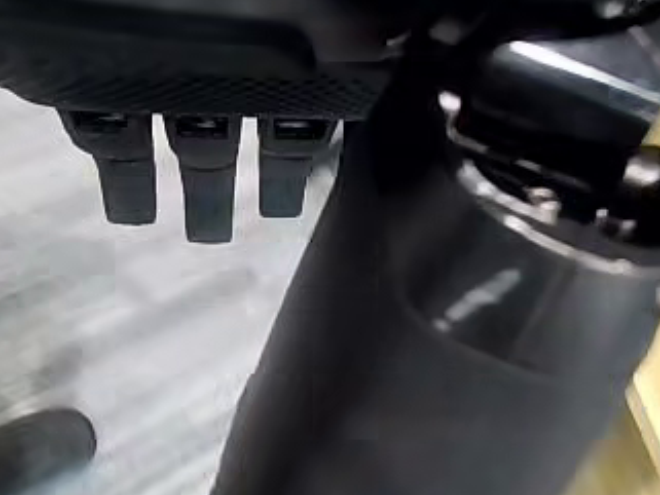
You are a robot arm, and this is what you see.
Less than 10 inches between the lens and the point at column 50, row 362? nope
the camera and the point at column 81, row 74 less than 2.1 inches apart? nope
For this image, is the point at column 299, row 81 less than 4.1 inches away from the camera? yep
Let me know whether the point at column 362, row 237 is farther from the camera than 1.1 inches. yep
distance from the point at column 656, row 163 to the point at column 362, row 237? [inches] about 1.2 inches
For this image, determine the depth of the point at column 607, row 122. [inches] about 2.4 inches
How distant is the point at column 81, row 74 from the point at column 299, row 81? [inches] about 1.0 inches
